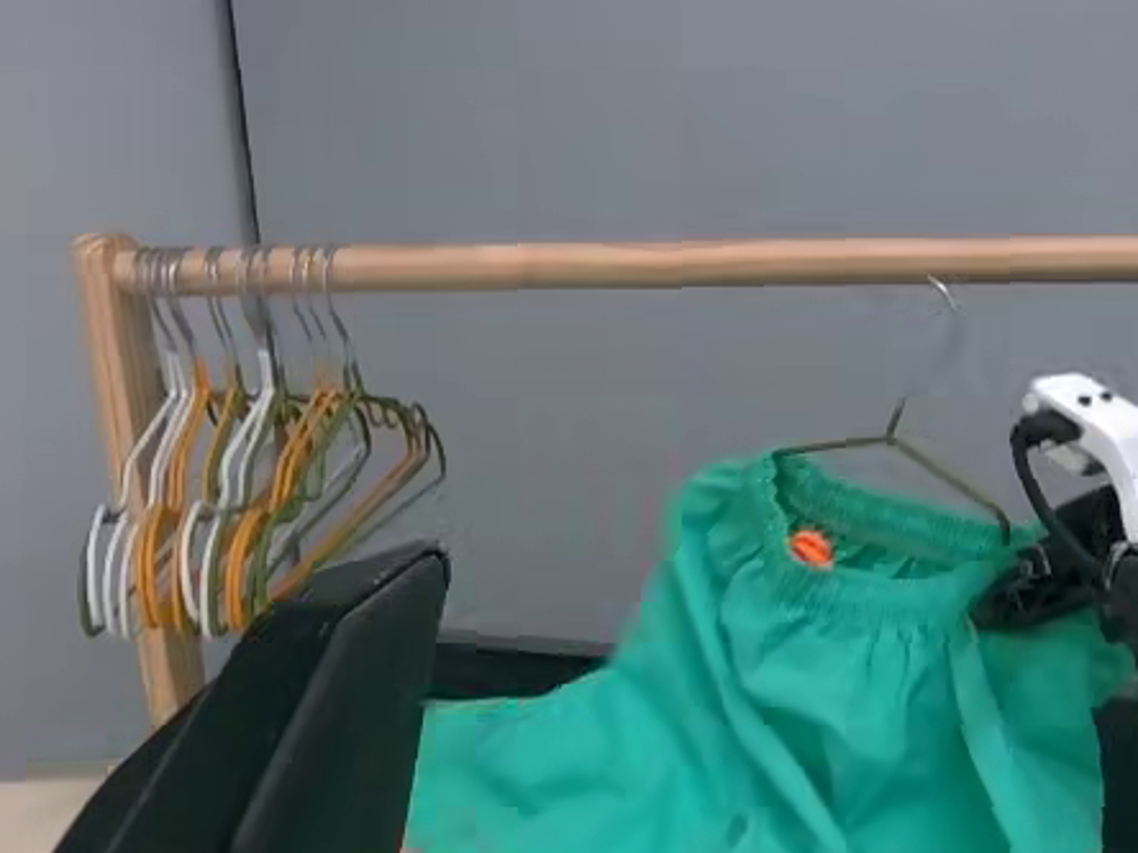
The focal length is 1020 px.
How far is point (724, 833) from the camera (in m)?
0.505
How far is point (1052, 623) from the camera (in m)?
0.460
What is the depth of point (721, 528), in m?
0.550
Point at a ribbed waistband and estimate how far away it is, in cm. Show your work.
Location: (793, 495)
Endpoints: (754, 516), (980, 591)
Size in pixels = √((980 - 754)² + (591 - 516)²) = 238 px
Actual size ≈ 11.9 cm
Distance from the camera = focal length · actual size / size in pixels = 1020 · 11.9 / 238 = 51.0 cm
